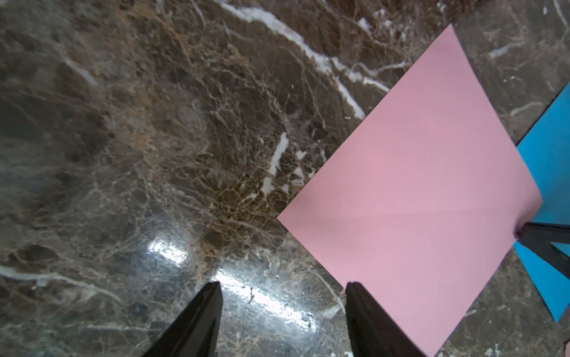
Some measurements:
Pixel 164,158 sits 11.3 cm from the camera.
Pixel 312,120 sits 13.2 cm from the camera.
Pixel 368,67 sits 13.9 cm from the camera.
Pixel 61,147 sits 10.2 cm from the camera.
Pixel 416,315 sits 16.8 cm from the camera.
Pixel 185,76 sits 11.3 cm from the camera.
